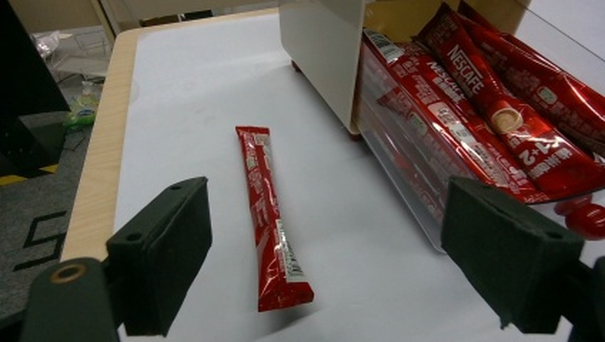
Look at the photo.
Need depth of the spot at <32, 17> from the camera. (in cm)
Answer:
~133 cm
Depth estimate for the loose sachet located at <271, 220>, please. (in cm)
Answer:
~16 cm
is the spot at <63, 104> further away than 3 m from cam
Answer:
No
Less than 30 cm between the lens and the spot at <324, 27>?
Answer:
Yes
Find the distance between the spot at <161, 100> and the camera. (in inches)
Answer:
~11 in
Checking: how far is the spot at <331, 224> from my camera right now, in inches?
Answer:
~7 in
